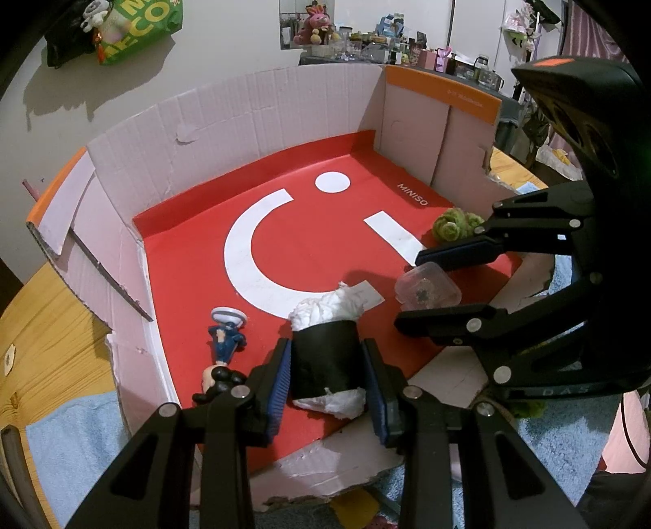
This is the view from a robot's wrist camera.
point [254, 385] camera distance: 3.3 in.
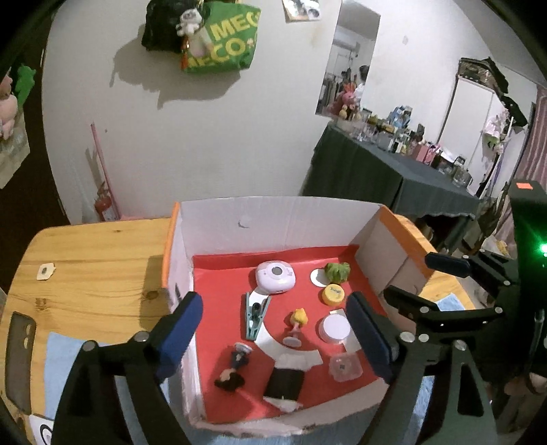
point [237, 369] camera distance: 7.3 in.
